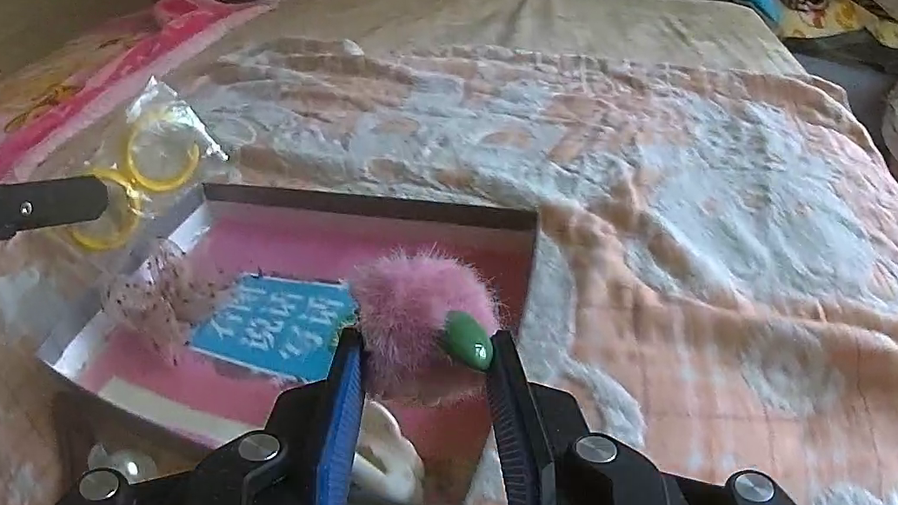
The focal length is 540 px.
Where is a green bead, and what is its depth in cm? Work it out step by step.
Location: (466, 343)
Edges: (445, 320), (488, 364)
Span in pixels = √((488 - 445)² + (364 - 320)²) = 62 px
Physical span ≈ 1.3 cm
Distance from the camera = focal length · physical span / span in pixels = 540 · 1.3 / 62 = 11.3 cm
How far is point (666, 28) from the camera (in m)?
0.82
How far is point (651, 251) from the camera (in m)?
0.37
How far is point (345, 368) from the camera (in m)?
0.10
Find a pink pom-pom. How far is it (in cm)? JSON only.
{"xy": [403, 296], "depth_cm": 11.6}
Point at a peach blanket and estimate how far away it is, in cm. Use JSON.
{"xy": [741, 296], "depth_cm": 32.1}
